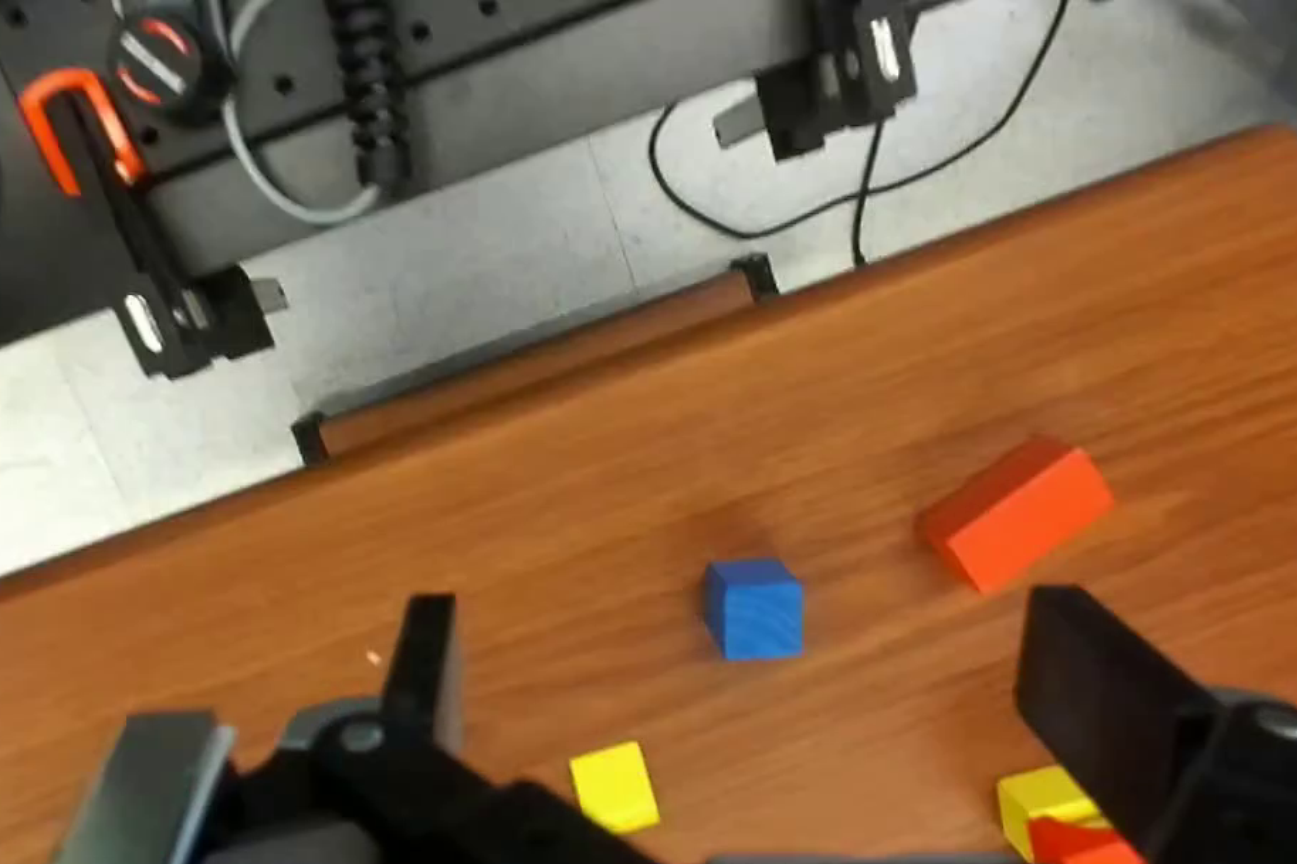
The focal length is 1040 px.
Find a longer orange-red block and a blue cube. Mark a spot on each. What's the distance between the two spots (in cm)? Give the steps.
Longer orange-red block: pixel (1023, 518), depth ≈ 40.1 cm
Blue cube: pixel (757, 615), depth ≈ 40.0 cm
Difference across the image ≈ 10.9 cm
Depth difference = 40.1 - 40.0 = 0.1 cm
Total distance = sqrt(difference across the image^2 + depth difference^2) = sqrt(10.9^2 + 0.1^2) = 10.9 cm
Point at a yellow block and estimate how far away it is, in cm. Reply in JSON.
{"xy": [1026, 796], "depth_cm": 44.8}
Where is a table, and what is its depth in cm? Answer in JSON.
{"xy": [569, 538], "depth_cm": 41.7}
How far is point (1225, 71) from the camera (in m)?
1.167
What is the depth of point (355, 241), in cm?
116.5
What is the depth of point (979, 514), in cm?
40.1
